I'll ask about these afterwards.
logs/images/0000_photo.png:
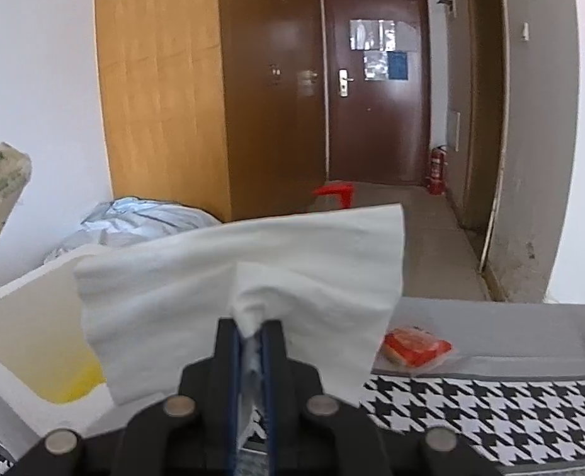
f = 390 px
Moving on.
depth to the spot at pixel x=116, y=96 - 1.4 m
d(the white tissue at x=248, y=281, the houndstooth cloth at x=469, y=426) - 0.3 m
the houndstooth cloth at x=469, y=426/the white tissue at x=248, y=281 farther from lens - the houndstooth cloth
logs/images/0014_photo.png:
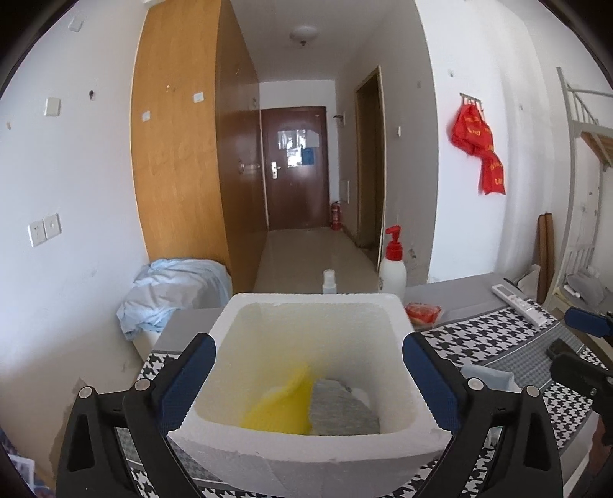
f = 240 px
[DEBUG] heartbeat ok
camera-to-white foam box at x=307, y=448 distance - 0.1 m
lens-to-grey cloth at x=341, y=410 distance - 0.2 m
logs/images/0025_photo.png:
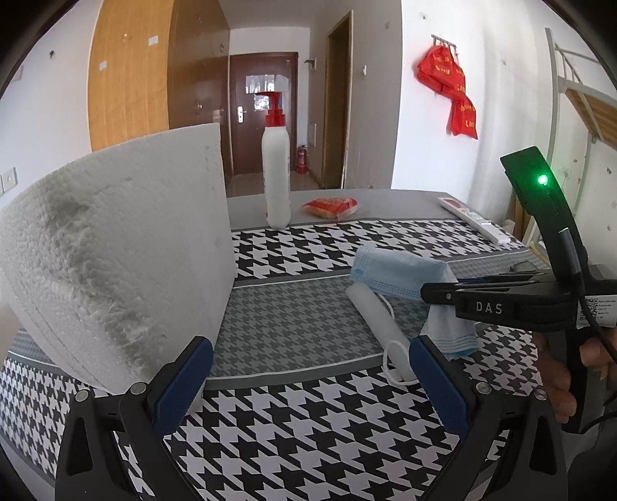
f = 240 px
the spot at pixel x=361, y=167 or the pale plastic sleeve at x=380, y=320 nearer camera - the pale plastic sleeve at x=380, y=320
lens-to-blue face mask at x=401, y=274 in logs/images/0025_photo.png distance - 0.2 m
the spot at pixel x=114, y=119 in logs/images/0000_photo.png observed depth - 1.5 m
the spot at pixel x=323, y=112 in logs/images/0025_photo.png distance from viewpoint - 2.4 m
